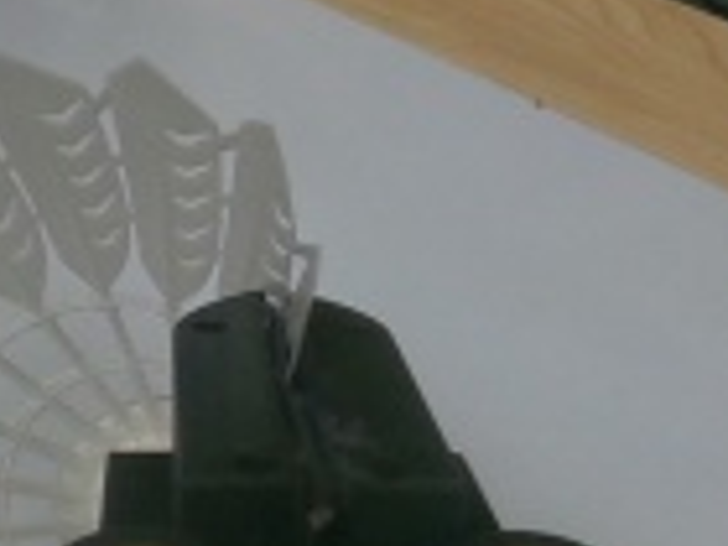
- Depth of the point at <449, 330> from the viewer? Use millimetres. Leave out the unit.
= 308
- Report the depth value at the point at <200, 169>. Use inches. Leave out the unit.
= 6.5
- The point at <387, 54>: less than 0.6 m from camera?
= yes
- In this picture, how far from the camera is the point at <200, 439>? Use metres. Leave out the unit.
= 0.086
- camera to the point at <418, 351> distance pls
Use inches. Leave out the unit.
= 11.9
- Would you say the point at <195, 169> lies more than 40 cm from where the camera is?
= no
